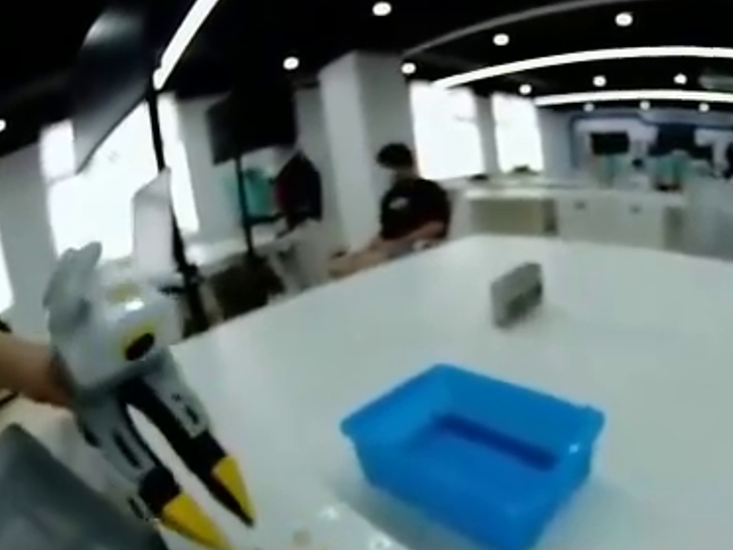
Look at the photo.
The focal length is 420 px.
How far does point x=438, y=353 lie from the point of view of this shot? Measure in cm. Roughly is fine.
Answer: 52cm
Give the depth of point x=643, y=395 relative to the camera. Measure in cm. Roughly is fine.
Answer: 34cm
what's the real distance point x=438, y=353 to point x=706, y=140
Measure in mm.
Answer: 5316mm
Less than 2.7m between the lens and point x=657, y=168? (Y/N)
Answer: N
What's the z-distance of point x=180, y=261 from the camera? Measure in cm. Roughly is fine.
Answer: 98cm
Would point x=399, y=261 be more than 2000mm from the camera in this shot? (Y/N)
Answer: N
